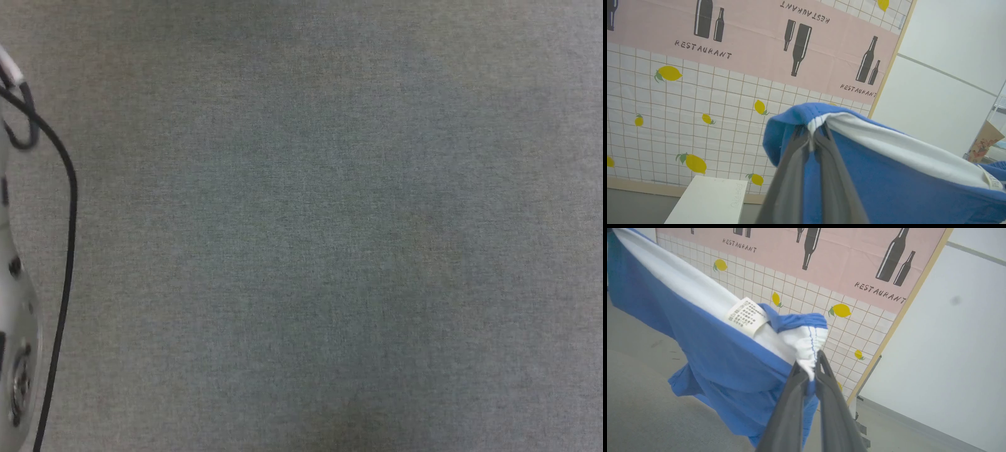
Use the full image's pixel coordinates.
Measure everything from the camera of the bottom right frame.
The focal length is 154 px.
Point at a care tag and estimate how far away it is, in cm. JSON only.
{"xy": [746, 315], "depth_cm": 11.8}
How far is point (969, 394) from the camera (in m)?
0.669
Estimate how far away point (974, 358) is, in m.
0.612
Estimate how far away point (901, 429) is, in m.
0.853
